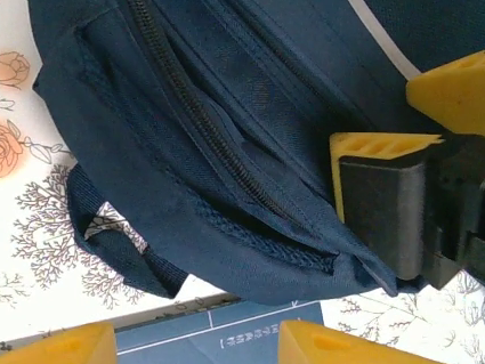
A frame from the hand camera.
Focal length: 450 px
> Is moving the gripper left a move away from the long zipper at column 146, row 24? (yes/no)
No.
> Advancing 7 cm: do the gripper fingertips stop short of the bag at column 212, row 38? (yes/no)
Yes.
